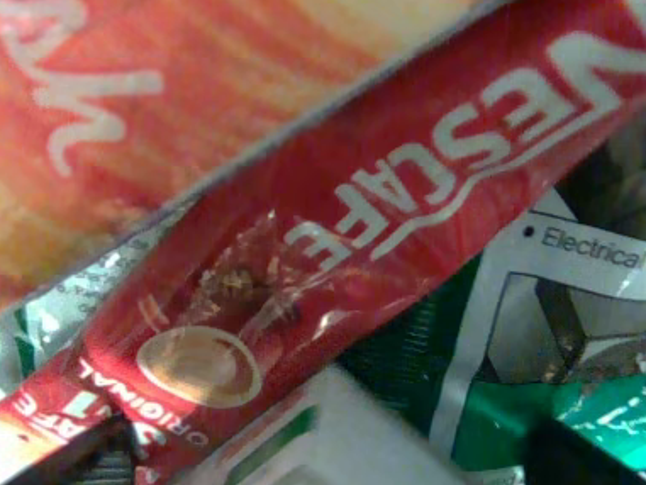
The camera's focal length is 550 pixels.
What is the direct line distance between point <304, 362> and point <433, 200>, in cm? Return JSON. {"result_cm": 2.9}
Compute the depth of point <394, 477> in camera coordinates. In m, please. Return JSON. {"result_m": 0.072}
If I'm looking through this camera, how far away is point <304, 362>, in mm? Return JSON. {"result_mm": 76}
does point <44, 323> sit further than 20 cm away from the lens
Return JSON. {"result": false}
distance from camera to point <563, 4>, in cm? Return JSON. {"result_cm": 5.3}
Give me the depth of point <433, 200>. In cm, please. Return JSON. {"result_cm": 6.3}
